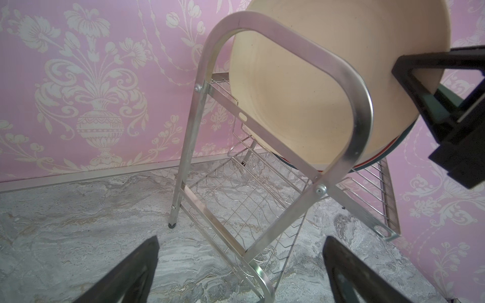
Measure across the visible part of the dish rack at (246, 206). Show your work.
True size ≈ 27.3 cm
Edge pixels: (183, 142), (390, 182)
Size in pixels = √((390 − 183)² + (182 − 142)²) = 211 px
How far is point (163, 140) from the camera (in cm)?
47.6
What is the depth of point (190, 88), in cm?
41.1
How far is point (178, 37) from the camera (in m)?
0.33
